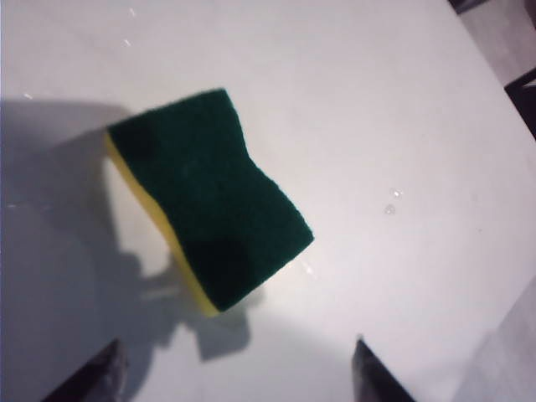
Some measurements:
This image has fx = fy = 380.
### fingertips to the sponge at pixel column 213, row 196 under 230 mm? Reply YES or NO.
YES.

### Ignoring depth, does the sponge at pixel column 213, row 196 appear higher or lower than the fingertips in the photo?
Higher.

